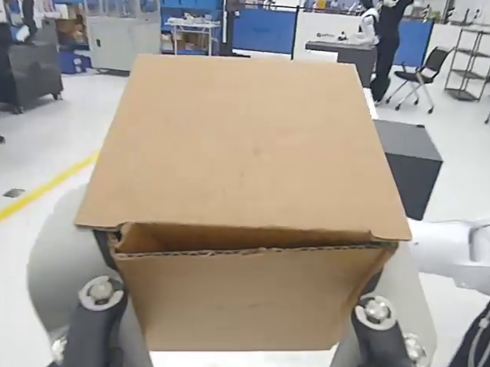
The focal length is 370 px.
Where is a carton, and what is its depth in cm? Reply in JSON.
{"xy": [240, 162], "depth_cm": 10.7}
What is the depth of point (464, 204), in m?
2.835
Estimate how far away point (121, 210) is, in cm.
9.4
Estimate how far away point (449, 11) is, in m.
6.491
